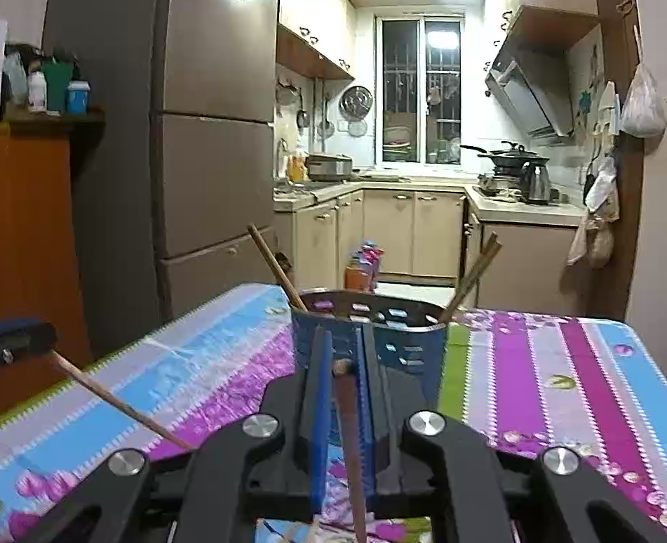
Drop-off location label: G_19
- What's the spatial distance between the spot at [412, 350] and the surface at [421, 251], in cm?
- 296.7 centimeters
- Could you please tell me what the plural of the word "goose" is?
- Geese
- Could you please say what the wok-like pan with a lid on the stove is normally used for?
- Cooking food
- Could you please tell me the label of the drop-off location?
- G_19
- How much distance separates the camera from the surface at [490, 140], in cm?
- 331.8 centimeters
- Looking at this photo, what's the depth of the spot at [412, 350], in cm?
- 36.1 centimeters
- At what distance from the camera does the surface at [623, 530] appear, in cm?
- 4.7 centimeters
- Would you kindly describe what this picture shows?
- A black gripper holds a thin brown stick over a table with a colourful striped cloth, with a blue perforated container in front of it and a kitchen in the background.
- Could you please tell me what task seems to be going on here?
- A gripper seems to be handling wooden sticks around a dark blue perforated container.
